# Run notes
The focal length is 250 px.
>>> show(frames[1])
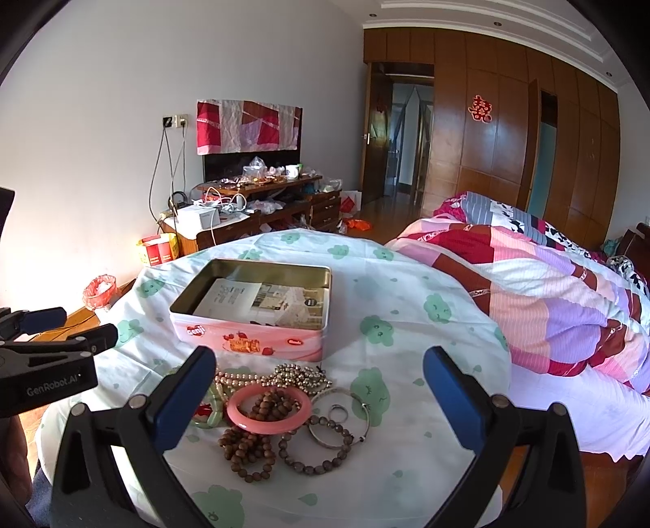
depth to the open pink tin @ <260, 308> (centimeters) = 35.6
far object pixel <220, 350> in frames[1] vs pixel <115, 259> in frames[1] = pixel <115, 259> in frames[1]
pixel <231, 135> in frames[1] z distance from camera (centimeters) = 133.5
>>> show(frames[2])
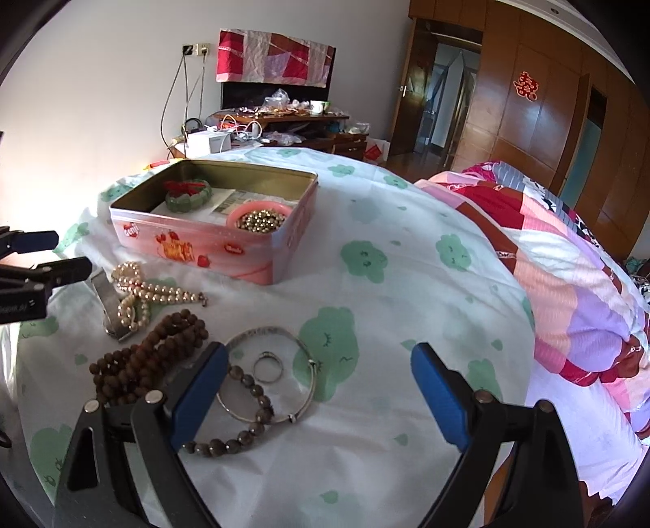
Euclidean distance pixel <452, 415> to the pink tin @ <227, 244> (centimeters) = 17.5
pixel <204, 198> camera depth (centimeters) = 27.7
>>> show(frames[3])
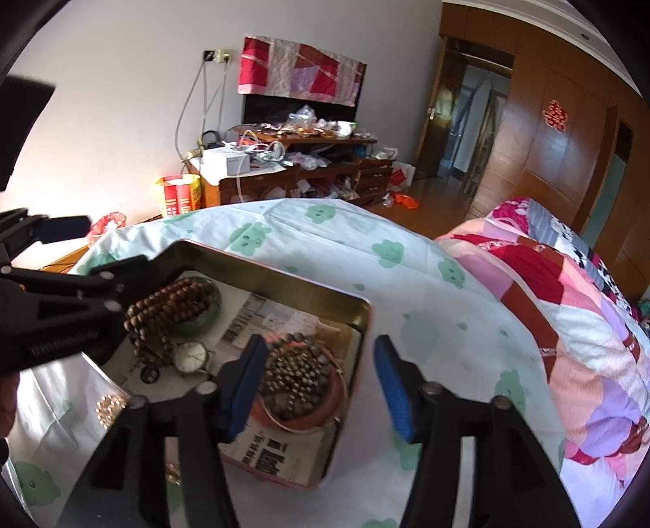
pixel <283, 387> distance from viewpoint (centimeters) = 15.8
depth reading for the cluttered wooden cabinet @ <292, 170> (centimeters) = 119.6
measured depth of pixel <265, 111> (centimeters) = 117.7
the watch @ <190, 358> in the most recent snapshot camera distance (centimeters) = 16.8
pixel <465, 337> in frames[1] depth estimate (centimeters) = 29.8
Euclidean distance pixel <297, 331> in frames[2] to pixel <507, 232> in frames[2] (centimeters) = 61.7
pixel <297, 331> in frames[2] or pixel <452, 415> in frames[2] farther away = pixel <297, 331> in frames[2]
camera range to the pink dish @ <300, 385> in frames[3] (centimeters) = 16.3
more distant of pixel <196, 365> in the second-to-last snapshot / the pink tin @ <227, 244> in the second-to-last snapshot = pink tin @ <227, 244> in the second-to-last snapshot
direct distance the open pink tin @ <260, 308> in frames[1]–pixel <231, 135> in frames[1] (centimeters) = 143.8
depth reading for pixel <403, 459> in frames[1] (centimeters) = 16.3
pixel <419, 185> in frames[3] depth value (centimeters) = 279.7
